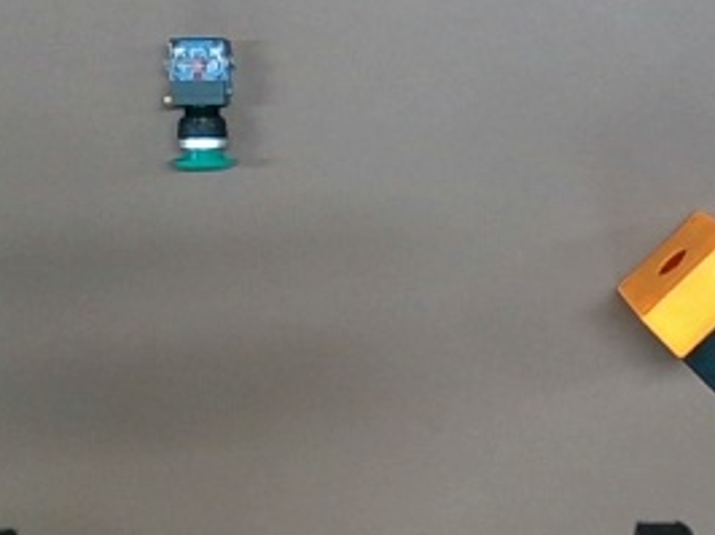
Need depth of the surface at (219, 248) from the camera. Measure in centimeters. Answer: 66.0 centimetres
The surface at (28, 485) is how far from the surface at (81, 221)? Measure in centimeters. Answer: 18.0 centimetres
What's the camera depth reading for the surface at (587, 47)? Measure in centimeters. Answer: 61.9 centimetres
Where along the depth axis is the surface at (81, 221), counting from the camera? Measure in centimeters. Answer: 66.1 centimetres
